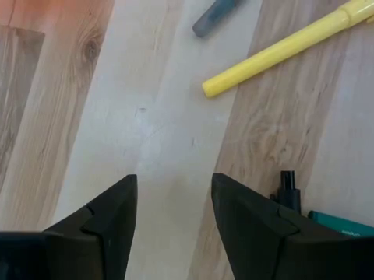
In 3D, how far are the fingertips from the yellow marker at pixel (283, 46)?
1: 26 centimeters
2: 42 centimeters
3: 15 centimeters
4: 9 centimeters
4
